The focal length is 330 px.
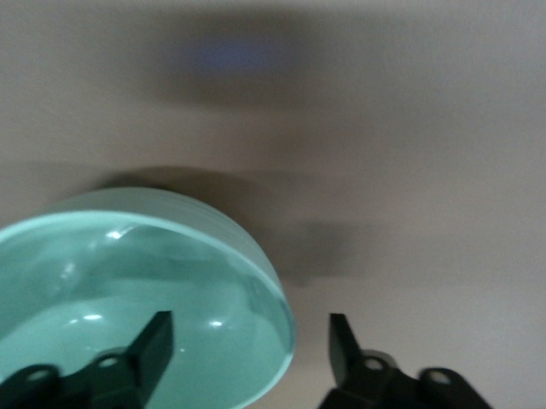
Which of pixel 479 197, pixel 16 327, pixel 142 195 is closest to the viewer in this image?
pixel 142 195

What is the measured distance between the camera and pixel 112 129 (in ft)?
0.477

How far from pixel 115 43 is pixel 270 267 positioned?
108mm

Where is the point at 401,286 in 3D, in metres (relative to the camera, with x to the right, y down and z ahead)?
(0.079, 0.050, 0.205)

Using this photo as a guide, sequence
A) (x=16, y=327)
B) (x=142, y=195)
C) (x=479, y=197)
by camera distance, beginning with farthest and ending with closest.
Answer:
(x=479, y=197) > (x=16, y=327) > (x=142, y=195)

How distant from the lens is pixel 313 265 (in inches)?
7.57

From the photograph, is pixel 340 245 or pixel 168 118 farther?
pixel 340 245

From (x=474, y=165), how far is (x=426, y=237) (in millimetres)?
46

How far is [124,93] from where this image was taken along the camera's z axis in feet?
0.453

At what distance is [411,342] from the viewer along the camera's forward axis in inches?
9.20

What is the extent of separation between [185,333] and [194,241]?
55 millimetres

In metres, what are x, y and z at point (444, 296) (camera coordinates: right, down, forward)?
(0.109, 0.058, 0.211)

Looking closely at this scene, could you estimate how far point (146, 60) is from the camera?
0.132 metres

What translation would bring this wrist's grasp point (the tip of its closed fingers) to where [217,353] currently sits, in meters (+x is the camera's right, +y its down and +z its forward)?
(-0.020, 0.019, 0.013)

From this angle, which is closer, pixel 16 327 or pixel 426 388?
pixel 426 388

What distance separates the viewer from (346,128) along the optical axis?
0.495 ft

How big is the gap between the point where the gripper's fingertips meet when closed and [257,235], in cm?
4.6

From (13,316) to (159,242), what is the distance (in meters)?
0.067

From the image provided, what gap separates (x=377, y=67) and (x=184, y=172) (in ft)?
0.322

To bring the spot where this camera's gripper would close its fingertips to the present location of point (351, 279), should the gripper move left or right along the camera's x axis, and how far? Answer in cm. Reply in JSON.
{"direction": "right", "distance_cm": 5.7}

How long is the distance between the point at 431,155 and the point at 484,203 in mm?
46

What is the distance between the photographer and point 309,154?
6.17 inches

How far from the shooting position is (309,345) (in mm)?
230

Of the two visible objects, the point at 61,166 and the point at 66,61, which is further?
the point at 61,166

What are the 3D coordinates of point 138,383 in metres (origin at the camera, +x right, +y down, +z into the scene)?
(-0.048, 0.063, 0.116)

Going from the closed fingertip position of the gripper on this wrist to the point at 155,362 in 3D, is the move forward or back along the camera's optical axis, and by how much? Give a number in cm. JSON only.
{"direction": "back", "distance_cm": 3.1}

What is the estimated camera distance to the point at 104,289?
0.561 feet
